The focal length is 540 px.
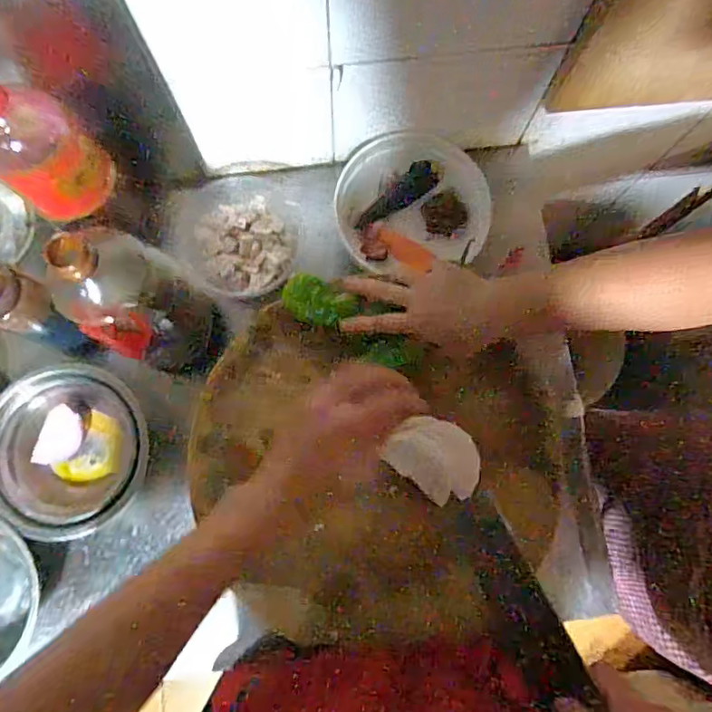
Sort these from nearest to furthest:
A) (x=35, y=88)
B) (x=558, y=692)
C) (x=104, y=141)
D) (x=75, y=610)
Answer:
(x=558, y=692), (x=35, y=88), (x=104, y=141), (x=75, y=610)

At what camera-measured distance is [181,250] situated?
2.080 ft

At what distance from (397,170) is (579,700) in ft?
1.95

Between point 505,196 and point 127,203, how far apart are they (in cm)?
51.2

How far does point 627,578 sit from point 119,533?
72.4 cm

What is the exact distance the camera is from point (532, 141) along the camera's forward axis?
749mm

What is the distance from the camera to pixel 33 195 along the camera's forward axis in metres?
0.50

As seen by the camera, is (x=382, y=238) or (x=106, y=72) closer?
(x=106, y=72)

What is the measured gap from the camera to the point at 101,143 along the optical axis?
1.713 feet

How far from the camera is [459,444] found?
563 mm

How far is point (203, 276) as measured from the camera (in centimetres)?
63.5

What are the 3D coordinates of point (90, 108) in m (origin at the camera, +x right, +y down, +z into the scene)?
(-0.245, -0.228, 0.500)

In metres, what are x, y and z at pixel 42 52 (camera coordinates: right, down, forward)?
(-0.261, -0.252, 0.451)

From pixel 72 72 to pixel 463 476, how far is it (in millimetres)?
519

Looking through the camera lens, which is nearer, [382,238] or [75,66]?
[75,66]

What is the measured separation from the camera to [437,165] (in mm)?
687

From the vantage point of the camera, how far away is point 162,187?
589mm

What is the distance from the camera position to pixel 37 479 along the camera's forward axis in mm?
642

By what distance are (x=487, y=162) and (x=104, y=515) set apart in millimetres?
665

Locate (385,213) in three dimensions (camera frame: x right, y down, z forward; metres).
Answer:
(0.038, -0.183, 0.696)

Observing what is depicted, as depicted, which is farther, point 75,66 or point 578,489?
point 578,489

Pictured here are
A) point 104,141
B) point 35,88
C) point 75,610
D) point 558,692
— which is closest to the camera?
point 558,692

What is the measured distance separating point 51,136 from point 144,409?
28.9 cm
